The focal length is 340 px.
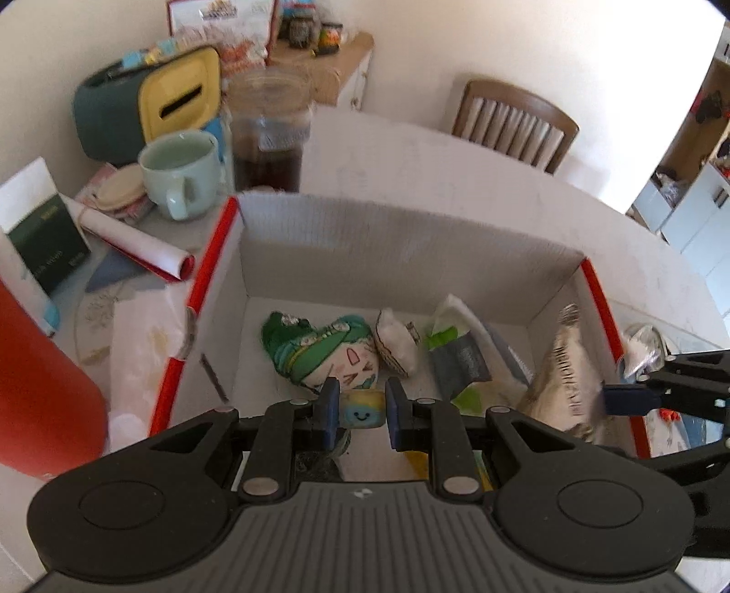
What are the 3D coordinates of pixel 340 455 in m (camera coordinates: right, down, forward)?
(-0.015, 0.106, 0.223)

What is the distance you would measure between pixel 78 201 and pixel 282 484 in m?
0.452

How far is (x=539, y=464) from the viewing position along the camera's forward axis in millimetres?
60

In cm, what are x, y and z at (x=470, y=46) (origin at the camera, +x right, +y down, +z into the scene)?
(36.1, -85.8, 85.6)

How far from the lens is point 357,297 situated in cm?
28.7

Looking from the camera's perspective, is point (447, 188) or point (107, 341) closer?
point (107, 341)

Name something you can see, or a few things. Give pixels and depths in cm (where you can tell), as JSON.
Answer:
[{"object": "wooden chair", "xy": [516, 123], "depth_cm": 100.8}, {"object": "tissue packet", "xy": [456, 347], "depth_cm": 25.0}, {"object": "pale green mug", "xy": [183, 169], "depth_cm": 26.6}, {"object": "small white pouch", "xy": [397, 351], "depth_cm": 24.1}, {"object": "red jug", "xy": [41, 388]}, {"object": "rolled paper", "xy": [137, 242], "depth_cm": 27.5}]

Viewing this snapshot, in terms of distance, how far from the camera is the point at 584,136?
3.320ft

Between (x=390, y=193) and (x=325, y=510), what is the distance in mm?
406

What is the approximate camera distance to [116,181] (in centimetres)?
31.3

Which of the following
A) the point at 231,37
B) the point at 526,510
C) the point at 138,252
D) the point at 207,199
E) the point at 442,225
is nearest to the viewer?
the point at 526,510

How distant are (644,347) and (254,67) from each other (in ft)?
2.276

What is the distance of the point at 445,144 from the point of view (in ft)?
1.745

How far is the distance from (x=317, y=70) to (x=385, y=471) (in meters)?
0.626

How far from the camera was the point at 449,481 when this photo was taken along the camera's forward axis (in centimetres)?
6.0

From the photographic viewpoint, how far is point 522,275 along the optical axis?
0.855 ft

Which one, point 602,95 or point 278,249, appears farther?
point 602,95

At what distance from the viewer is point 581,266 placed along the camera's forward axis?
0.787ft
